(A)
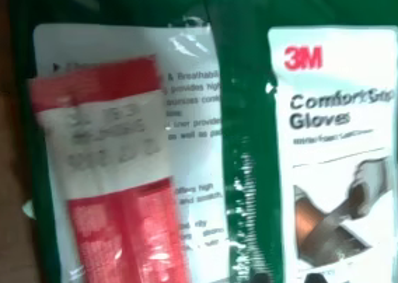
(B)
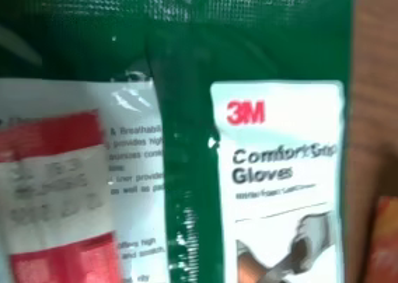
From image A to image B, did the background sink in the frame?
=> yes
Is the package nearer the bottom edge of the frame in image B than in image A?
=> yes
